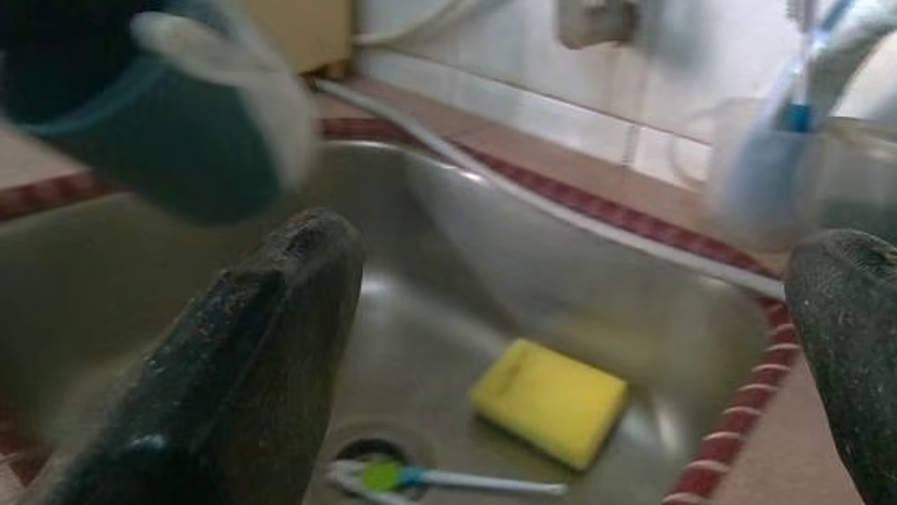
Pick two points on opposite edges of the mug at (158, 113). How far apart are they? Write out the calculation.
True size ≈ 7.6 cm
Edges: (109, 175), (241, 13)
Size in pixels = √((241 − 109)² + (175 − 13)²) = 209 px
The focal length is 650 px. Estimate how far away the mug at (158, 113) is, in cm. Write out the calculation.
Distance = focal length × true size ÷ size in pixels = 650 × 7.6 ÷ 209 = 23.6 cm
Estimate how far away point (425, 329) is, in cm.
55.3
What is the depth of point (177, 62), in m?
0.214
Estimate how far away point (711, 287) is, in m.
0.390
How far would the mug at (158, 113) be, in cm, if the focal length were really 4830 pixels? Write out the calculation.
Distance = focal length × true size ÷ size in pixels = 4830 × 7.6 ÷ 209 = 175.6 cm
